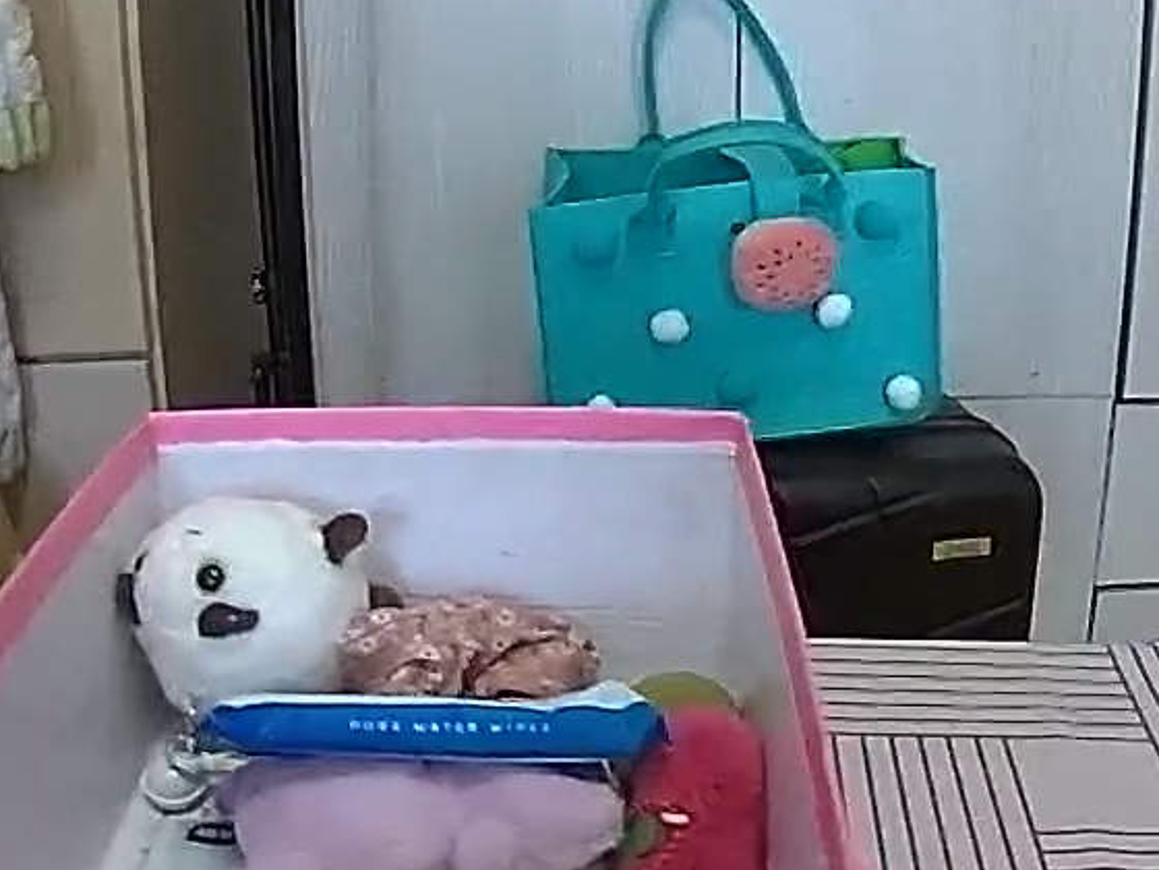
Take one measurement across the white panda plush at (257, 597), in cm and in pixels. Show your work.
Real size ≈ 7.7 cm
Endpoints: (130, 625), (369, 573)
Size in the image = √((369 - 130)² + (625 - 573)²) = 245 px
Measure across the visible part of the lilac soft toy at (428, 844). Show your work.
Real size ≈ 9.7 cm
Endpoints: (243, 854), (619, 834)
Size in the image = √((619 - 243)² + (854 - 834)²) = 377 px
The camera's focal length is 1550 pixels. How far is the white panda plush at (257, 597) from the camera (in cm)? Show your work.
Depth = focal length · real size / size in the image = 1550 · 7.7 / 245 = 48.7 cm
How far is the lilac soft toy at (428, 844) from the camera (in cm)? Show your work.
Depth = focal length · real size / size in the image = 1550 · 9.7 / 377 = 39.9 cm
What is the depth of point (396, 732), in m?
0.380
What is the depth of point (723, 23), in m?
1.157
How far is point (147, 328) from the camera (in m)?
1.315
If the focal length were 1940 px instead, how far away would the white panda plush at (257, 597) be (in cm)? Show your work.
Depth = focal length · real size / size in the image = 1940 · 7.7 / 245 = 61.0 cm
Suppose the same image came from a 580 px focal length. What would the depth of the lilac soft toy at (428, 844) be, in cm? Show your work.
Depth = focal length · real size / size in the image = 580 · 9.7 / 377 = 14.9 cm
